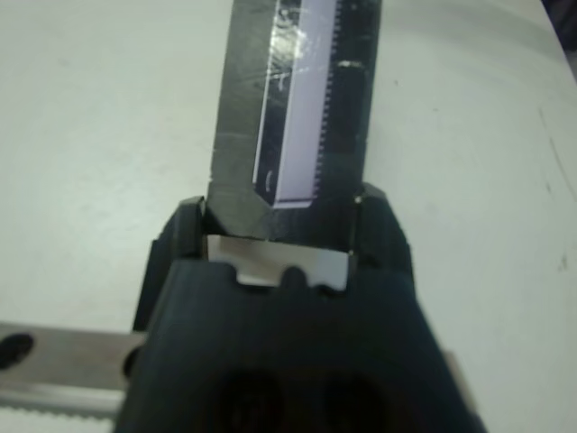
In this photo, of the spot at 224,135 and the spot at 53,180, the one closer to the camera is the spot at 224,135.
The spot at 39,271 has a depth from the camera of 11.4 centimeters.
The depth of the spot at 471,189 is 15.6 centimeters.
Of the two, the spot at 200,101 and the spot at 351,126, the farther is the spot at 200,101.
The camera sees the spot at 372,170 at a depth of 15.5 centimeters.
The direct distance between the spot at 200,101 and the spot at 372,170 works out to 11.2 centimeters.
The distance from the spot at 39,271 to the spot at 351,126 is 14.2 centimeters.
